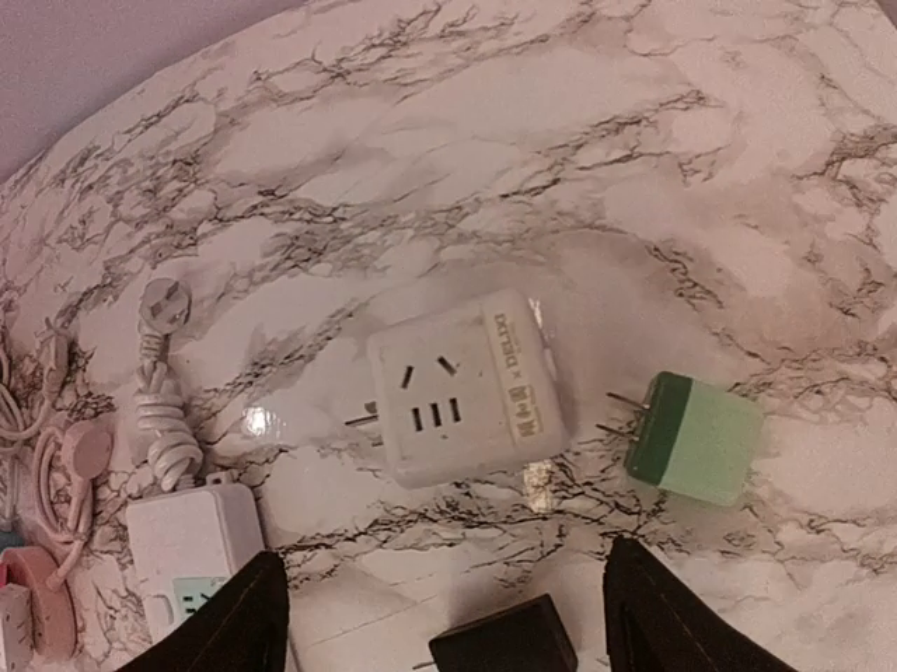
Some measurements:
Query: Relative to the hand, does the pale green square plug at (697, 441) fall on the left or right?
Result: right
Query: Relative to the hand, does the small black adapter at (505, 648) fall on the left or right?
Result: right
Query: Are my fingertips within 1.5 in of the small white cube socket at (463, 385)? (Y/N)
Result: N.
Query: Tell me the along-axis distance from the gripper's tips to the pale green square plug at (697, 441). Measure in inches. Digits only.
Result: 2.2
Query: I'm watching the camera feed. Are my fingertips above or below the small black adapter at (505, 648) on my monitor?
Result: Above.
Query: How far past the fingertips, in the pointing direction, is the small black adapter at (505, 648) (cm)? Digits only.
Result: 2.4
